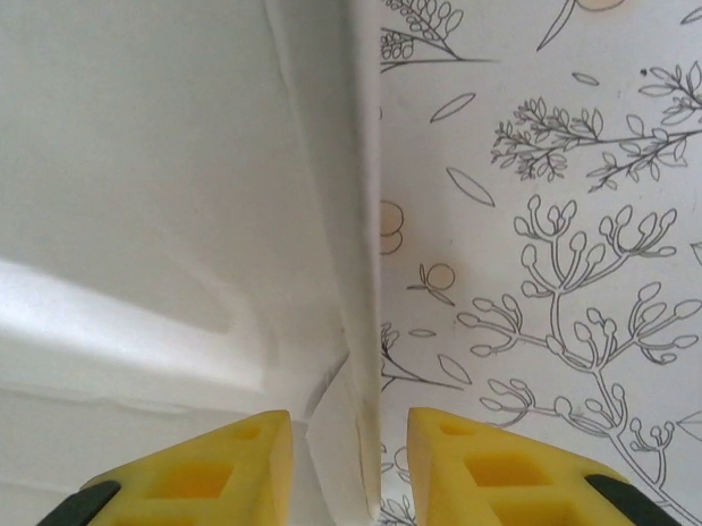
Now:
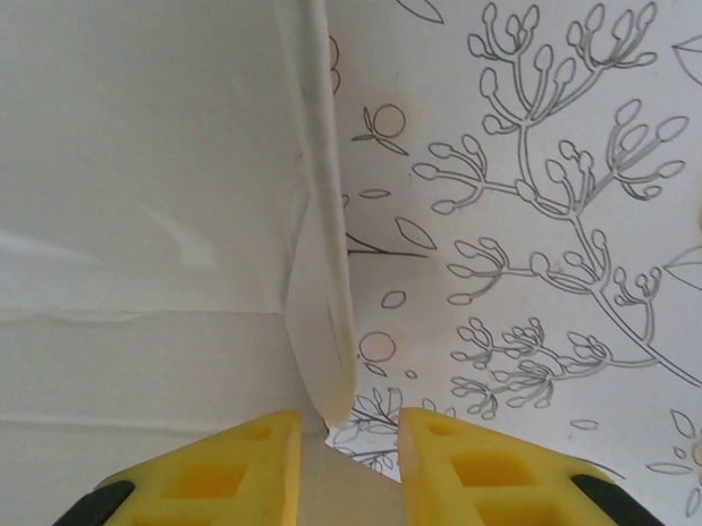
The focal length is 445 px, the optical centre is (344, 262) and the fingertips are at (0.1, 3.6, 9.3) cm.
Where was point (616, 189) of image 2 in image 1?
[635, 353]
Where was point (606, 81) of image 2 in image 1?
[631, 265]
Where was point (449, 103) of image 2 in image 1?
[494, 268]
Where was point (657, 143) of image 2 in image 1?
[674, 319]
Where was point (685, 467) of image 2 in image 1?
out of view
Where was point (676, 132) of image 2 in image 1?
[692, 312]
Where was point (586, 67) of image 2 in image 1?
[615, 252]
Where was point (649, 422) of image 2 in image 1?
out of view
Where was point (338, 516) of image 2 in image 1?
out of view
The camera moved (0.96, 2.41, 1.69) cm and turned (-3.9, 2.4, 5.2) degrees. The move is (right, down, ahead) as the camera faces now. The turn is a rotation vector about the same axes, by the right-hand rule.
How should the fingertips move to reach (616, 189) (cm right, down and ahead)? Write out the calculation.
Same point in image 1: (635, 353)
Lens distortion: small
With the camera's turn undone = (635, 353) rotated by (3.9, -2.4, -5.2) degrees = (612, 295)
Shift in y = 295 - 189 = 106 px
Pixels from centre = 295 - 262 = 33 px
Depth = (focal length * move down - pixels from centre * move ahead) / shift = (445 * 2.41 - 33 * 1.69) / 106 = (1072.45 - 55.77) / 106 = 1016.68 / 106 = 9.6 cm
Right of the camera = (x - centre x) * depth / focal length = (616 - 344) * 9.6 / 445 = 5.9 cm
Down from the camera = (y - centre y) * depth / focal length = (189 - 262) * 9.6 / 445 = -1.6 cm
From the fingertips = (right, down, depth) - fingertips = (5.9, -1.6, 9.6) - (0.1, 3.6, 9.3) = (5.8, -5.2, 0.3) cm
Is that point where the fingertips would close? no
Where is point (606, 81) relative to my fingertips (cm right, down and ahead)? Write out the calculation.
Same point in image 1: (631, 265)
Lens distortion: small
With the camera's turn undone = (631, 265) rotated by (3.9, -2.4, -5.2) degrees = (604, 210)
Shift in y = 210 - 81 = 129 px
Pixels from centre = 210 - 262 = -52 px
Depth = (focal length * move down - pixels from centre * move ahead) / shift = (445 * 2.41 - (-52) * 1.69) / 129 = (1072.45 - (-87.88)) / 129 = 1160.33 / 129 = 9.0 cm
Right of the camera = (x - centre x) * depth / focal length = (606 - 344) * 9.0 / 445 = 5.3 cm
Down from the camera = (y - centre y) * depth / focal length = (81 - 262) * 9.0 / 445 = -3.7 cm
From the fingertips = (right, down, depth) - fingertips = (5.3, -3.7, 9.0) - (0.1, 3.6, 9.3) = (5.2, -7.3, -0.3) cm
Is that point where the fingertips would close? no
